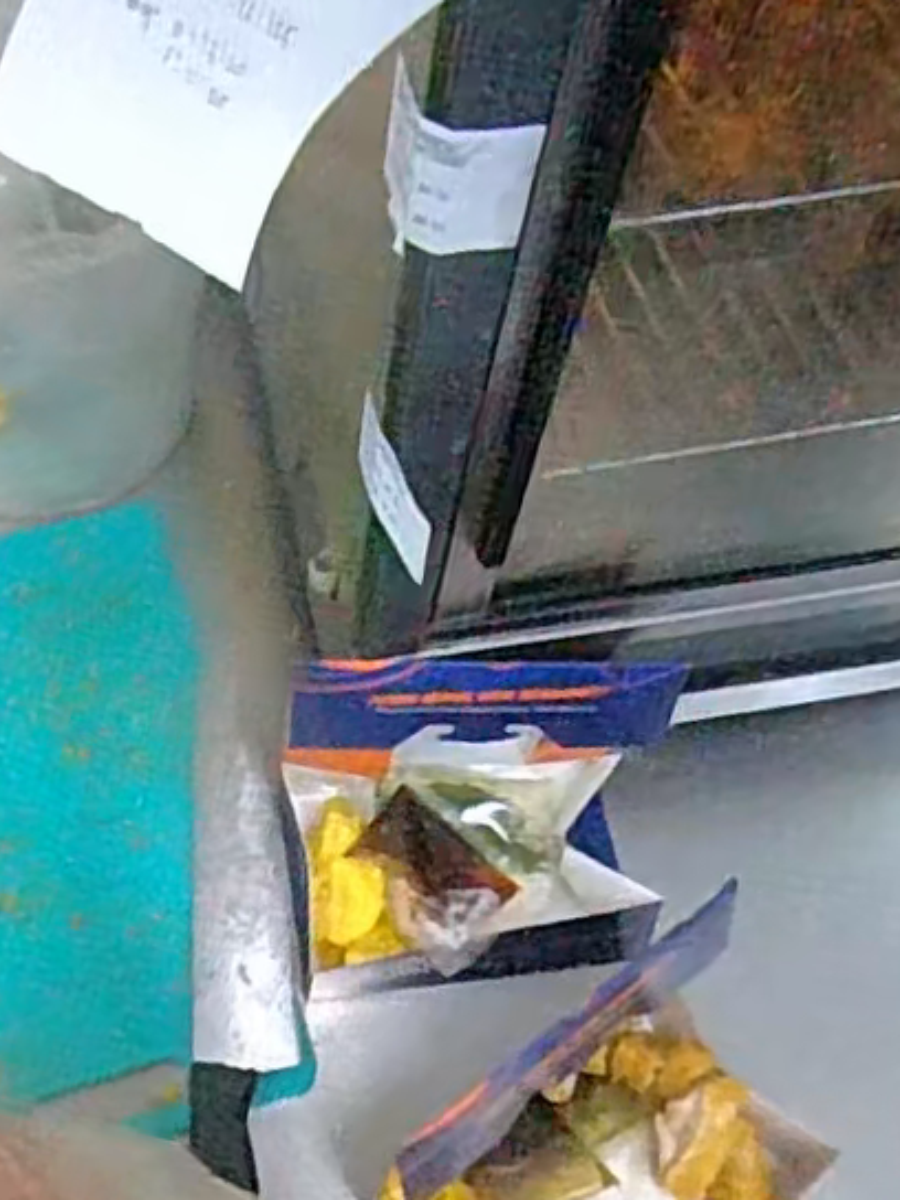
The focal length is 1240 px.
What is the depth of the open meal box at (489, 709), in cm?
60.2
